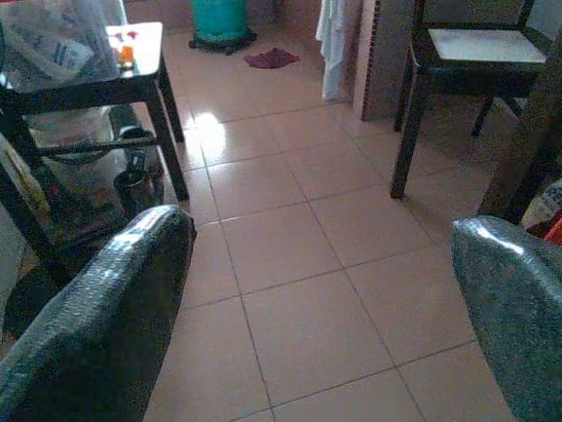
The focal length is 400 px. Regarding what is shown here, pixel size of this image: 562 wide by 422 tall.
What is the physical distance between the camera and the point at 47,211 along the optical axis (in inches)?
46.09

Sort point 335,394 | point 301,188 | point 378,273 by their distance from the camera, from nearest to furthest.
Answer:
point 335,394, point 378,273, point 301,188

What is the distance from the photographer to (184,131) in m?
1.480

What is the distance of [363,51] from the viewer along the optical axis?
1359mm

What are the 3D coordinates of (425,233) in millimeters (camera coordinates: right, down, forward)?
(389, 60, 1066)

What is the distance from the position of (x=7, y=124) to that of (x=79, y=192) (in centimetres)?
28.3

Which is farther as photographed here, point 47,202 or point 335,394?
point 47,202

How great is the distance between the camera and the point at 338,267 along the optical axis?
3.270 feet

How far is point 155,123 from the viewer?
1.019 m

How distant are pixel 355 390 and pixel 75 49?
3.035ft

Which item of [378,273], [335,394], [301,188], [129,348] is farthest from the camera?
[301,188]

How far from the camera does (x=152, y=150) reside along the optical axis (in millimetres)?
1197

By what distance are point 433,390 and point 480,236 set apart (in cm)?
82.8

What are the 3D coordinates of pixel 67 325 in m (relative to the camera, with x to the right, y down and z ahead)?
(-0.032, 0.017, 0.059)

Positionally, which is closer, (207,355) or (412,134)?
(207,355)

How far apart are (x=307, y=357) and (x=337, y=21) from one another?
1125 mm

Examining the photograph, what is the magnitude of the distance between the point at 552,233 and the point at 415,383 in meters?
0.385

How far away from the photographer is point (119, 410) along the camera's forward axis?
6.7 cm

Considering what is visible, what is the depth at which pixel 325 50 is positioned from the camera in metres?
1.484

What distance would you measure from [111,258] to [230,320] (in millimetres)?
879

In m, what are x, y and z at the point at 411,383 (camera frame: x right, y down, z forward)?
(0.263, 0.347, 0.799)

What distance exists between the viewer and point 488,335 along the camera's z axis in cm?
8.5

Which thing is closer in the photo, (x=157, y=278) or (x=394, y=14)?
(x=157, y=278)
